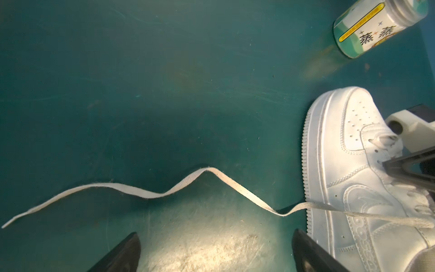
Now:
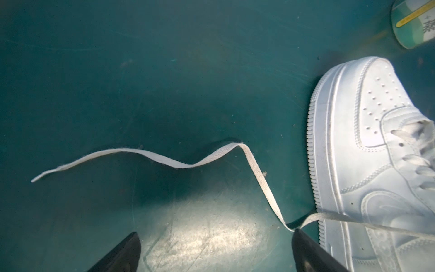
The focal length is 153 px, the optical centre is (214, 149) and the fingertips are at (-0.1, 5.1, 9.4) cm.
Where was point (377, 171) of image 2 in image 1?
[357, 170]
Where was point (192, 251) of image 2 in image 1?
out of view
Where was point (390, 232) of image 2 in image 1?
[366, 218]
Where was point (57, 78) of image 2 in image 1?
[25, 126]
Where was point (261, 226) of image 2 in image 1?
[238, 238]
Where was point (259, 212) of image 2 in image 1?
[235, 224]
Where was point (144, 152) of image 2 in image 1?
[115, 185]
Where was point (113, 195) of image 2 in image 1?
[86, 229]
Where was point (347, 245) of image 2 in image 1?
[331, 236]
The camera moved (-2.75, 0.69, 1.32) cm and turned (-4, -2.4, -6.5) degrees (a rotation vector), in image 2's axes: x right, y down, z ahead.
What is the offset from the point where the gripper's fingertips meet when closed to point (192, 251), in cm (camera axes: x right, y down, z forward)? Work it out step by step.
Match in image 1: out of view, so can't triangulate
Depth ≈ 15.1 cm
Right of the camera ≈ -2.1 cm
Down from the camera ≈ 9.3 cm
Offset = (right, down, depth) − fingertips = (-2.1, 9.3, 15.1) − (-0.1, 5.1, 9.4) = (-2.0, 4.2, 5.7) cm
Between the fingers? no
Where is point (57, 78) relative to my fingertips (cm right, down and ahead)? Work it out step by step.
Match in image 1: (25, 126)
Lens distortion: small, but non-square pixels can throw off triangulation
Depth ≈ 12.2 cm
Right of the camera ≈ -12.5 cm
Down from the camera ≈ -5.4 cm
Offset = (right, down, depth) − fingertips = (-12.5, -5.4, 12.2) − (-0.1, 5.1, 9.4) = (-12.4, -10.5, 2.8) cm
Between the fingers? no
